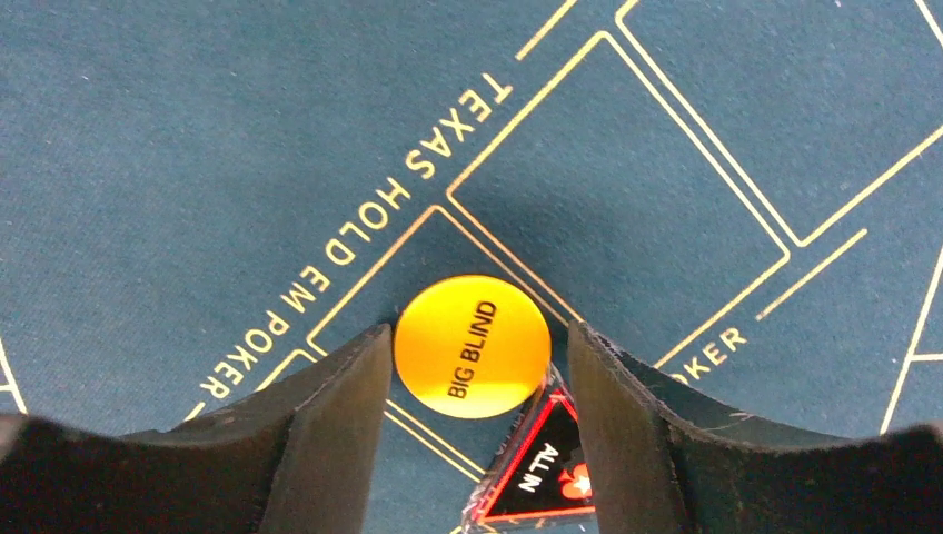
[request] The red triangular marker at column 532, row 494, the yellow disc at column 473, row 334: which is nearer to the fingertips?
[reply] the yellow disc
